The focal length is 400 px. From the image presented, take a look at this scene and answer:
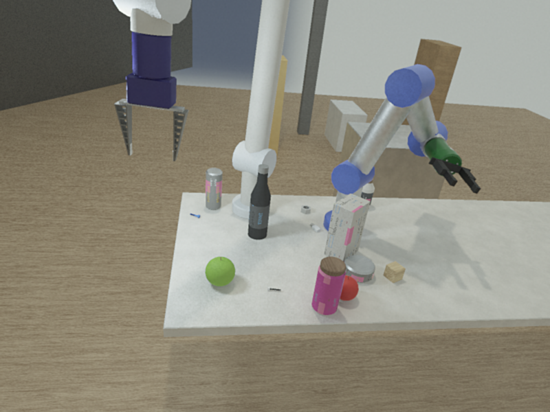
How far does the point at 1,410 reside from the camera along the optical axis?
4.560 ft

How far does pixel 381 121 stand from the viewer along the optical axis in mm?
1092

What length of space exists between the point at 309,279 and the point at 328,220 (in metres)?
0.271

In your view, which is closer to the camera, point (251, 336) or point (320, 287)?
point (320, 287)

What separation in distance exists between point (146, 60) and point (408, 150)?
191.3cm

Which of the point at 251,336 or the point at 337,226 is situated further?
the point at 251,336

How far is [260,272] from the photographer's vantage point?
43.02 inches

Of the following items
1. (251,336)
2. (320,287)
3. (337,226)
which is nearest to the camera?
(320,287)

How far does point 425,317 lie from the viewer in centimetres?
100.3

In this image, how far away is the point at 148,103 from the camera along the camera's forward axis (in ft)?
2.622

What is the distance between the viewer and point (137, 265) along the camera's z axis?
2.126m

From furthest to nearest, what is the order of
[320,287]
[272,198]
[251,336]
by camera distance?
[251,336] > [272,198] > [320,287]

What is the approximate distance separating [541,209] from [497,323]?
2.636ft

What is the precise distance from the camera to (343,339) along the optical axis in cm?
182.2

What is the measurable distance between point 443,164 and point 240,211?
62.5 centimetres

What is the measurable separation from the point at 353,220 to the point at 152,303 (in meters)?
1.203

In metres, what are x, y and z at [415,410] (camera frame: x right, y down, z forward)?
(0.538, 0.783, 1.549)

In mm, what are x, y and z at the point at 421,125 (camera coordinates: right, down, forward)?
(421, -232, 1162)

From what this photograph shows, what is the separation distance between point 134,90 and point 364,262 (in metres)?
0.724

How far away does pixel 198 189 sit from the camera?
2.927 meters

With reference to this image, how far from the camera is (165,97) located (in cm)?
79.3

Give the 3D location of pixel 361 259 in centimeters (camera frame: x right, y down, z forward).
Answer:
(24.0, 15.0, 112.8)
